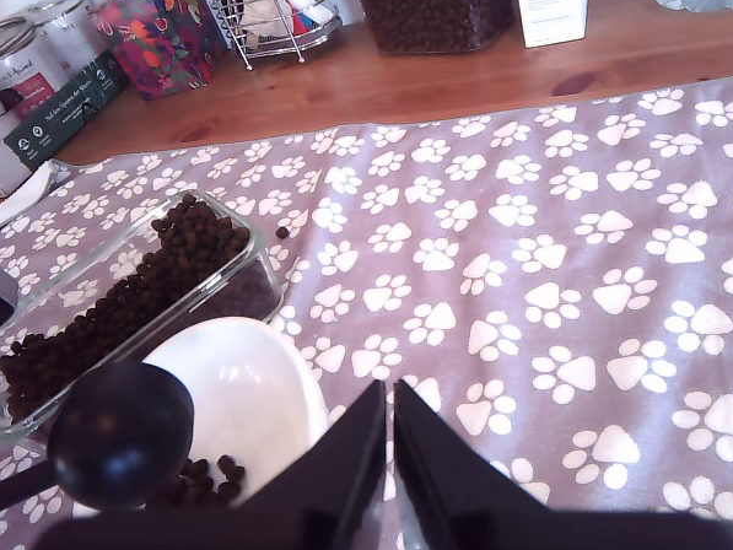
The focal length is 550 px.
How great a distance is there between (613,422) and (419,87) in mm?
392

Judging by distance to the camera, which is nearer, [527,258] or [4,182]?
[527,258]

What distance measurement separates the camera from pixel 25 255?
1.847 ft

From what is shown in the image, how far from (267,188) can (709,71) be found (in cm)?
36.8

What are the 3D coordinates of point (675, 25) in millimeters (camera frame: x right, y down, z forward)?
(268, -217, 479)

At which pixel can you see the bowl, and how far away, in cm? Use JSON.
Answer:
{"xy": [255, 394], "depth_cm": 25.9}

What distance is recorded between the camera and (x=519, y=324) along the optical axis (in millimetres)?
312

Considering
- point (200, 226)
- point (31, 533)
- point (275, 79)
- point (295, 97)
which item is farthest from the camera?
point (275, 79)

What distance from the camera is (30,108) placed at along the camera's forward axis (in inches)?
27.84

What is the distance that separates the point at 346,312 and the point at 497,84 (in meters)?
0.278

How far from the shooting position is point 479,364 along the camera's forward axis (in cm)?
30.2

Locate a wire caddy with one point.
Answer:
(275, 12)

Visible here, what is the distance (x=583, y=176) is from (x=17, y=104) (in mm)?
669

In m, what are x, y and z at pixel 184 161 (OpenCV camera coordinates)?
(-0.191, -0.120, 0.594)

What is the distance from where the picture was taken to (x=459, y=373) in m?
0.302

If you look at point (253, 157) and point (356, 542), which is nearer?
point (356, 542)

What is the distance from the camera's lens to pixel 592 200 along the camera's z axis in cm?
36.1

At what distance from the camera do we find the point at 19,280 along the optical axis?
0.534 metres

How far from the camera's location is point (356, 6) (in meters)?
0.703
